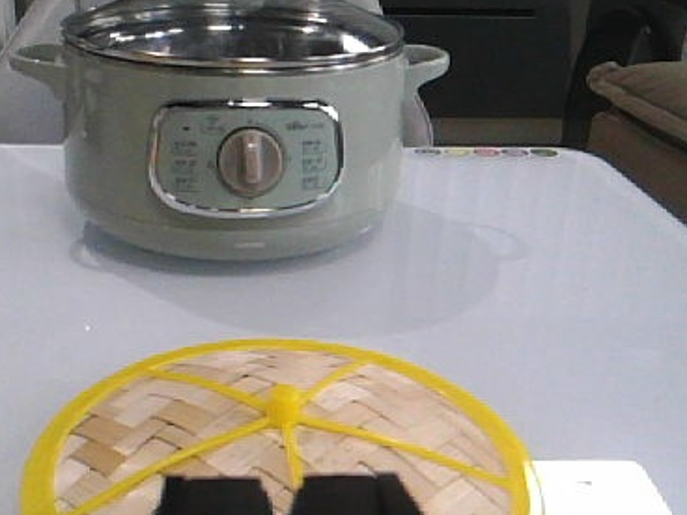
Input: Estimate how far the spot at (574, 241) lies from the spot at (157, 346) in the physical scene. Measure in centimetres.
Output: 35 centimetres
Input: Estimate how far the spot at (182, 312) lies from the spot at (659, 249) in the physical scene. Measure in centimetres.
Output: 37 centimetres
Input: Estimate how far the spot at (55, 293) lies from the spot at (389, 392) in the physical scene. Measure in centimetres.
Output: 25 centimetres
Input: When you look at this picture and think about how far things are from the camera, which would you say is nearer, the spot at (344, 38) or the spot at (389, 392)?
Output: the spot at (389, 392)
Input: What's the distance to the spot at (574, 241) from the camera position in centimetres?
Output: 72 centimetres
Input: Guess how far the spot at (182, 312) is from the lens. Measure in centimetres.
Output: 57 centimetres
